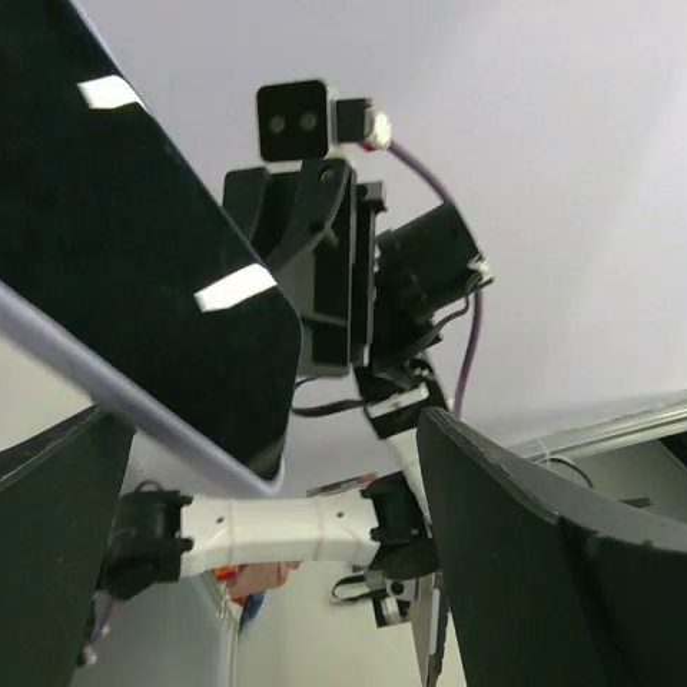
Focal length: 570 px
Question: From the jaws, how far left or right is the phone? I need it in m.
Answer: 0.043m left

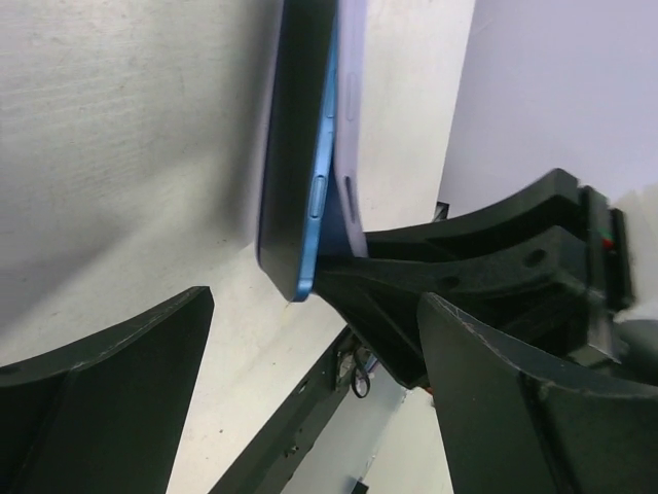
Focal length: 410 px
Question: From the jaws, how far left or right is the phone at pixel (300,136)? I need it in m.
Answer: 0.007m left

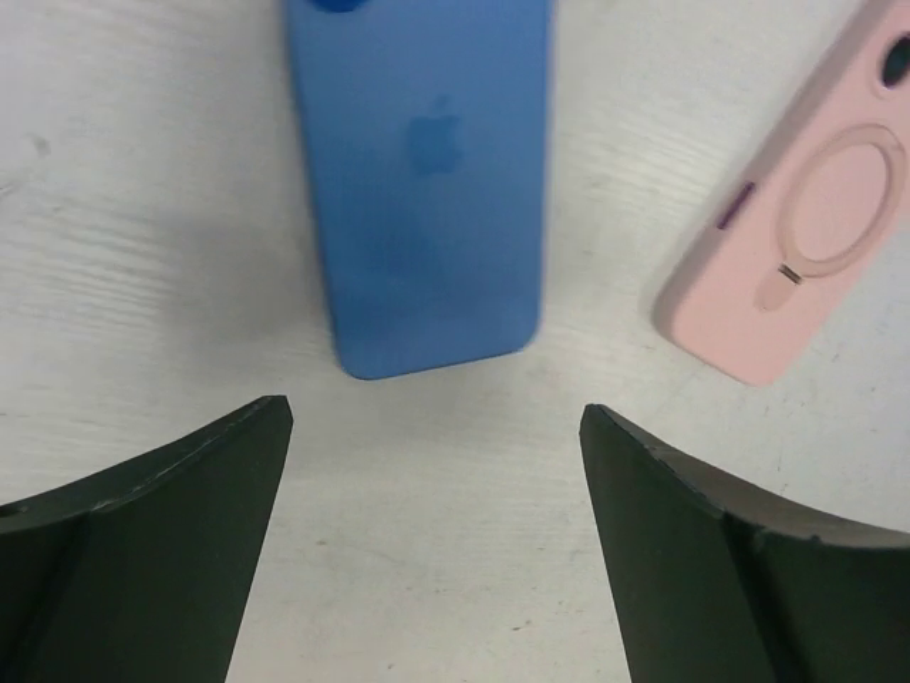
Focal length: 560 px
Question: From the jaws, how far left or right is the phone at pixel (421,93)? I need it in m.
Answer: 0.004m left

